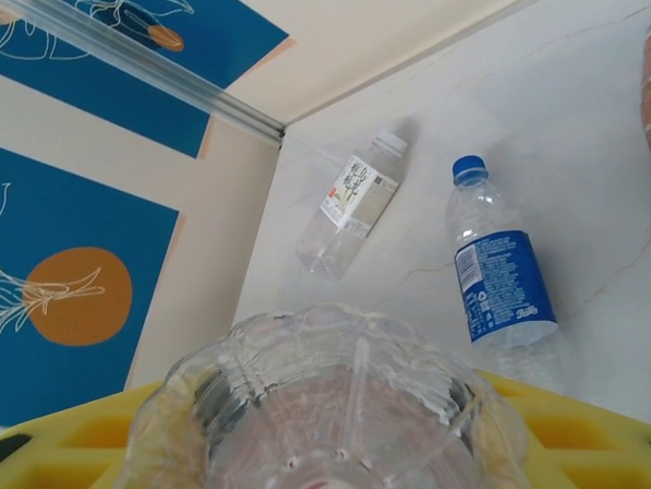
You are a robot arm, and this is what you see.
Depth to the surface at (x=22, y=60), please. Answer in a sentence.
The surface at (x=22, y=60) is at a depth of 67 cm.
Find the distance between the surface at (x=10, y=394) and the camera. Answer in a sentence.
The depth of the surface at (x=10, y=394) is 63 cm.
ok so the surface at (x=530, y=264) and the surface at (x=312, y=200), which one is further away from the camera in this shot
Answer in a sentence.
Comparing the surface at (x=312, y=200) and the surface at (x=530, y=264), the more distant object is the surface at (x=312, y=200).
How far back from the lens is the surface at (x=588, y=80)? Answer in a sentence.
The surface at (x=588, y=80) lies at roughly 36 cm from the camera.
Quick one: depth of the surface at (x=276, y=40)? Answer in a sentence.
As far as I can tell, the surface at (x=276, y=40) is 64 cm from the camera.
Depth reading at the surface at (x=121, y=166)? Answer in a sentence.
The depth of the surface at (x=121, y=166) is 74 cm.
